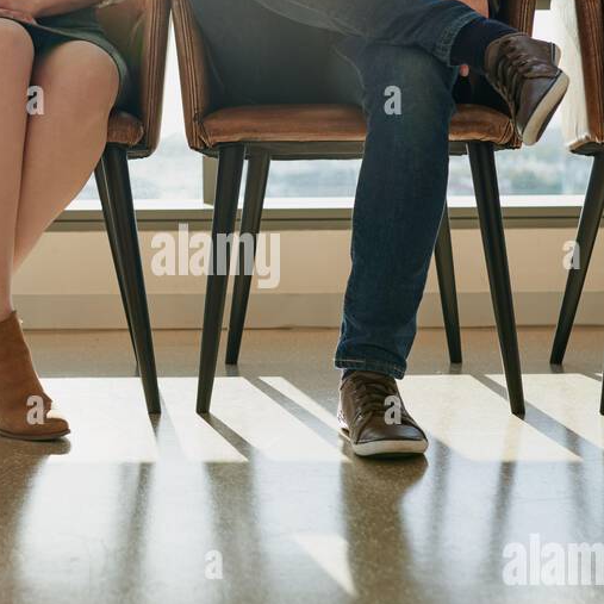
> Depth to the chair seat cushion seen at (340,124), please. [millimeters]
Approx. 2239 millimeters
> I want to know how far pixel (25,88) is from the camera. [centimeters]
Approx. 218 centimeters
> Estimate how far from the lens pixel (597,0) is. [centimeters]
Approx. 221 centimeters
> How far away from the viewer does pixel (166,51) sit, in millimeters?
Approx. 2286 millimeters
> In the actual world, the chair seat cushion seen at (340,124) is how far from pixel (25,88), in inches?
Approx. 18 inches
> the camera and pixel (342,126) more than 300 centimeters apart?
No
